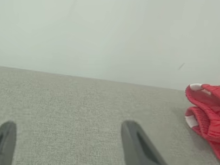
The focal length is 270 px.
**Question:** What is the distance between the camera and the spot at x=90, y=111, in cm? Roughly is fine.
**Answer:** 36 centimetres

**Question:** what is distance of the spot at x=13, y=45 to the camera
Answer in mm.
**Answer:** 618 millimetres

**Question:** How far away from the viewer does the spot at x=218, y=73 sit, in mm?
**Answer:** 704 millimetres

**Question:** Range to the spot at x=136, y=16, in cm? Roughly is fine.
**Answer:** 63 centimetres

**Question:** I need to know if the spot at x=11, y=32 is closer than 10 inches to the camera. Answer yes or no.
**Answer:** no

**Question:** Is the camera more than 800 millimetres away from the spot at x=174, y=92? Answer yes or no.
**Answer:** no

